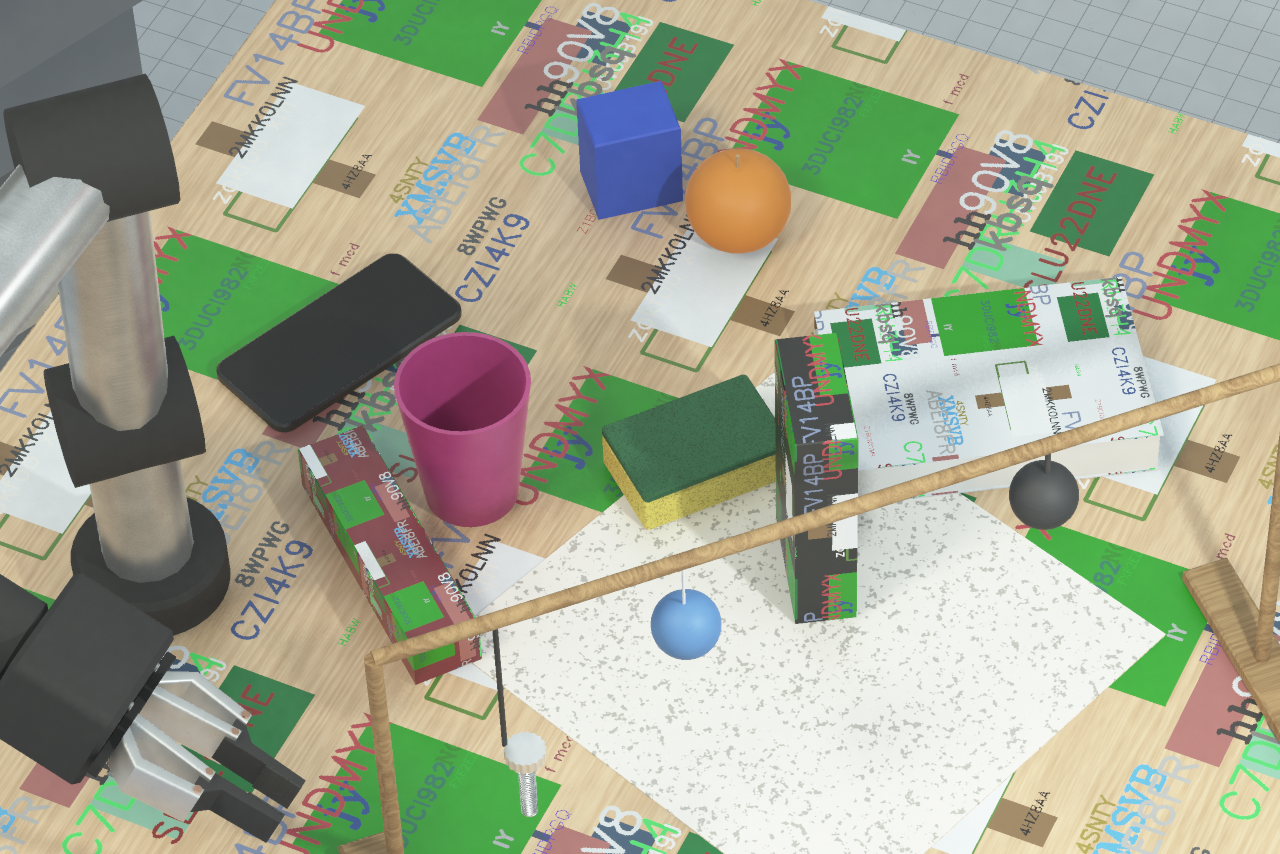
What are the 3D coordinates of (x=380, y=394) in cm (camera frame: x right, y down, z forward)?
(-16.8, -2.1, 301.6)

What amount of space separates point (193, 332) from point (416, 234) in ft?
0.547

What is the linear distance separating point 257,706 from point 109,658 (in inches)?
16.12

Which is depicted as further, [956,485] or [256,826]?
[956,485]

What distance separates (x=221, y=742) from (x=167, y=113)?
6.900 feet

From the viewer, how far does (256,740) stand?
9.302ft

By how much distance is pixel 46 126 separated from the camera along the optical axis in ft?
8.303

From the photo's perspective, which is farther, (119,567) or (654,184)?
(654,184)

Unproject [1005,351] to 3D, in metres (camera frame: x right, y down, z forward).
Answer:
(0.234, -0.048, 2.978)

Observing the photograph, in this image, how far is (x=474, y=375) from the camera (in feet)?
9.610

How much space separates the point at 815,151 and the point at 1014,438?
0.315 m

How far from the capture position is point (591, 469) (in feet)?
9.742

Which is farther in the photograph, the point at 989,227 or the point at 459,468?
the point at 989,227

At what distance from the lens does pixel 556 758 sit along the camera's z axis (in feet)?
9.251

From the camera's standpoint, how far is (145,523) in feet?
9.292

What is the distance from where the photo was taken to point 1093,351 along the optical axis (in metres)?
2.976

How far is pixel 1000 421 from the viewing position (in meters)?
2.939
